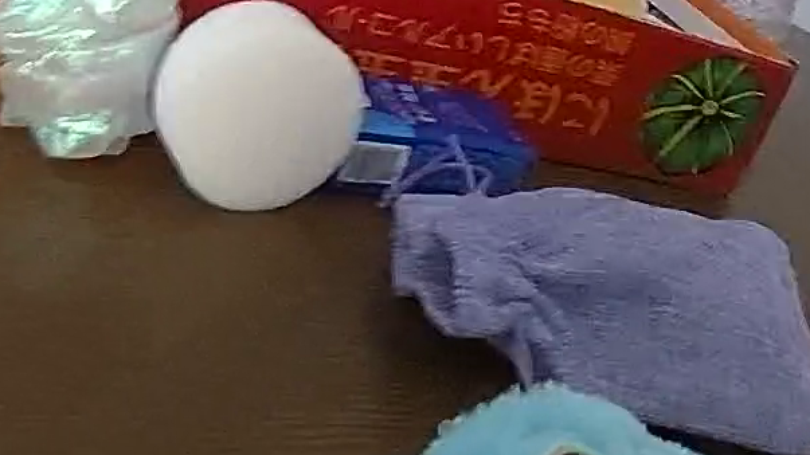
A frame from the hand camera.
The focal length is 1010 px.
With columns numbered from the left edge, is the column shift that would bring the white ball to the centre negative or positive?
A: positive
B: negative
Answer: A
Which edge should a side-to-side scan start from, right or left, if the white ball is meant to come ahead of the purple drawstring pouch?
A: right
B: left
Answer: B
Looking at this photo, which side of the blue packet located at (438, 138) holds the purple drawstring pouch, right or left?
A: right
B: left
Answer: A
